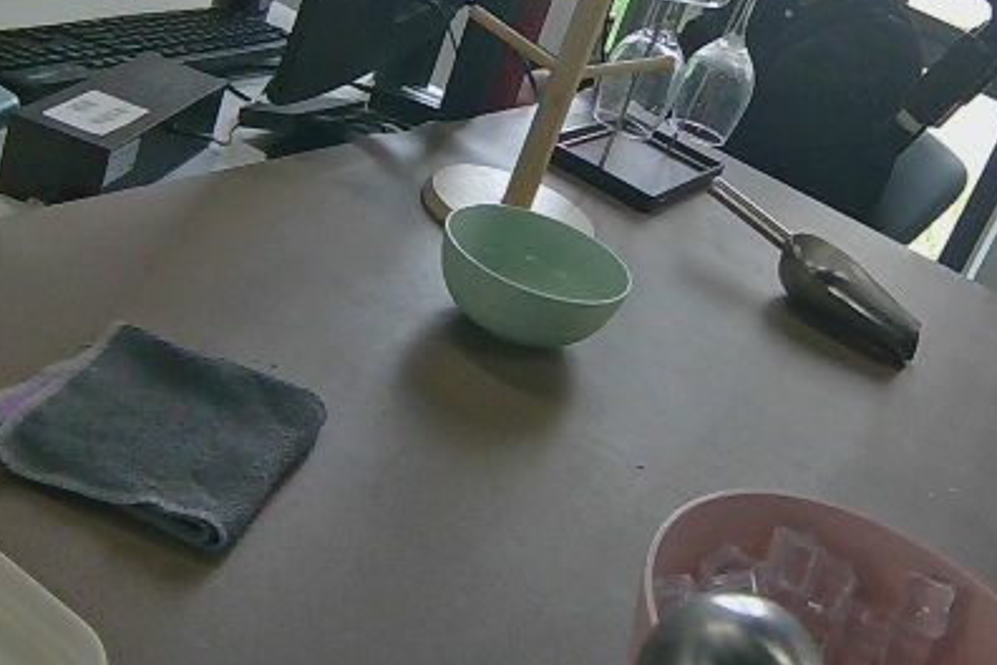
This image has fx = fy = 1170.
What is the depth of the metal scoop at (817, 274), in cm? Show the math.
Physical size ≈ 23.4 cm
Edge pixels: (710, 189), (913, 351)
Size in the image = √((913 − 710)² + (351 − 189)²) = 260 px
Depth = focal length × physical size / size in the image = 1170 × 23.4 / 260 = 105.3 cm
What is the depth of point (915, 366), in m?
1.020
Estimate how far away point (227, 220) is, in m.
0.790
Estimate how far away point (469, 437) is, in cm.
66.6
